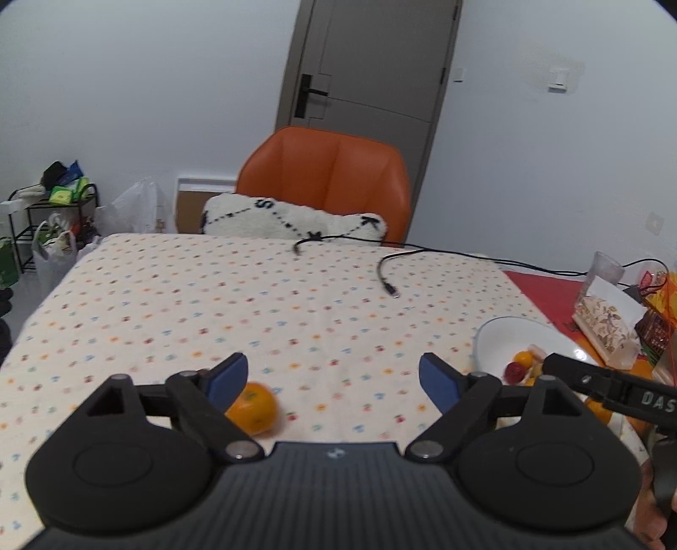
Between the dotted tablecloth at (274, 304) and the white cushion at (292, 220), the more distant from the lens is the white cushion.
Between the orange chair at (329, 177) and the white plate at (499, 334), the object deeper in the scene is the orange chair.
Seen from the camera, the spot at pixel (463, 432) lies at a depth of 6.6 cm.
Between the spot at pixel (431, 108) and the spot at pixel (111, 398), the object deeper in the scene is the spot at pixel (431, 108).
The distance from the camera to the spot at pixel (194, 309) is 30.7 cm.
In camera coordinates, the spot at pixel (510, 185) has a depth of 108.2 cm.
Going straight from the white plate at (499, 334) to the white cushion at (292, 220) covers 57.7 cm.
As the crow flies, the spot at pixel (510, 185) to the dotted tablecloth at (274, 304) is 114.4 cm.
